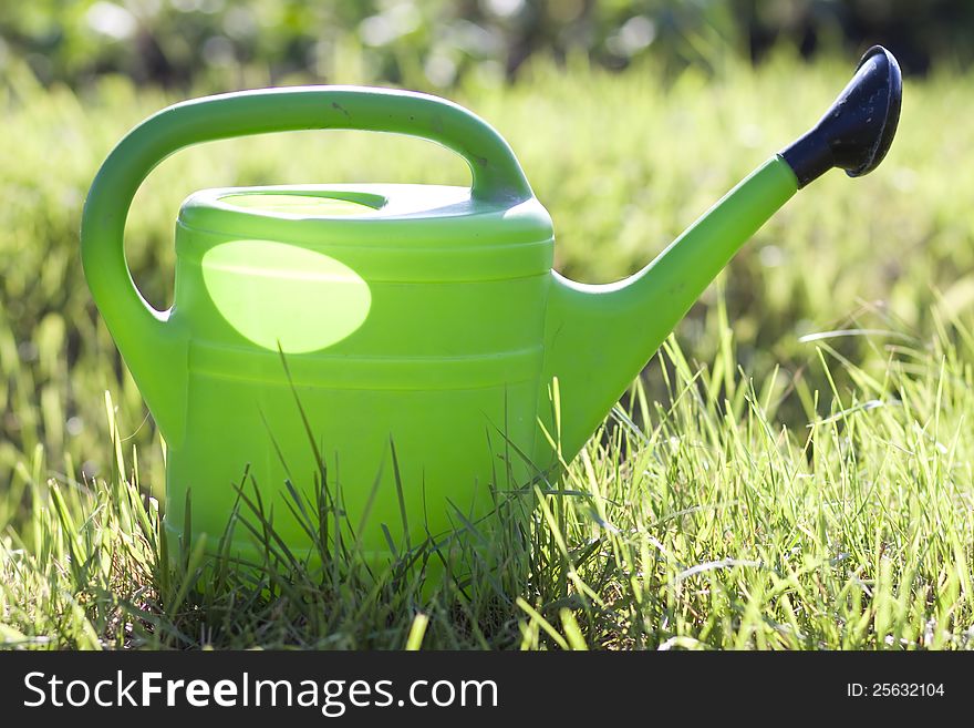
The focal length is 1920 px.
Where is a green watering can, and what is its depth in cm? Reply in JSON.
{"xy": [402, 313], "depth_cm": 127.8}
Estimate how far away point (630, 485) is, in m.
1.40
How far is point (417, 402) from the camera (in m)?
1.29
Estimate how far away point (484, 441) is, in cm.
131.2
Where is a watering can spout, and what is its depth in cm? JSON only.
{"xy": [691, 263], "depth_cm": 138.5}
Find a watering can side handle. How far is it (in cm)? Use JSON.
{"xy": [247, 120], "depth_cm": 130.3}
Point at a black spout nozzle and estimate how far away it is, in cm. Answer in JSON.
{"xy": [853, 123], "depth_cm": 134.3}
